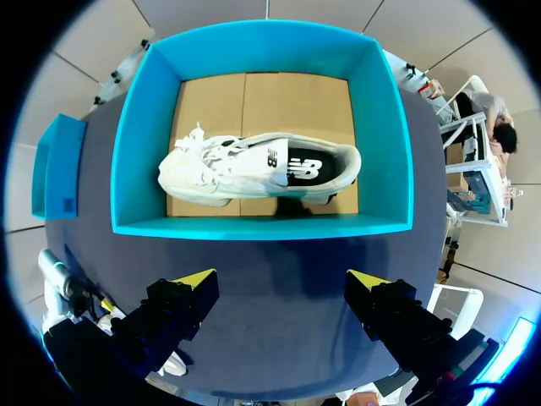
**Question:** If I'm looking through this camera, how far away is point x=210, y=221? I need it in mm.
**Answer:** 231 mm

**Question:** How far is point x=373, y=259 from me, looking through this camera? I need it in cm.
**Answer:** 31.8 cm

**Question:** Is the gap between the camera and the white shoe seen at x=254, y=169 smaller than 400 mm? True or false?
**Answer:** true

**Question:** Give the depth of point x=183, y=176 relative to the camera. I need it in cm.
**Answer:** 21.6 cm

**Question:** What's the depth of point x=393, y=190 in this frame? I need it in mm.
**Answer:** 205 mm

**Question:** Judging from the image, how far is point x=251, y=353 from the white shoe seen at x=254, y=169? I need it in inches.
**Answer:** 16.0 in

